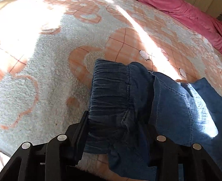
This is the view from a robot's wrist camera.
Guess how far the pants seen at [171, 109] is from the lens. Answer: 16.8 centimeters.
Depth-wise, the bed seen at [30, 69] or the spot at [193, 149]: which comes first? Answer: The spot at [193, 149].
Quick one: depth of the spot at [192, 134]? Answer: 16.7 centimeters.
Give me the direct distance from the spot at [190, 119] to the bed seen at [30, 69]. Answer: 27.4 centimeters.
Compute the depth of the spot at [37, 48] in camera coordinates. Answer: 18.5 centimeters.
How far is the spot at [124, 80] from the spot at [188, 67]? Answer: 28.5 centimeters.
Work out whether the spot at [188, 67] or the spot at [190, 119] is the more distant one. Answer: The spot at [188, 67].
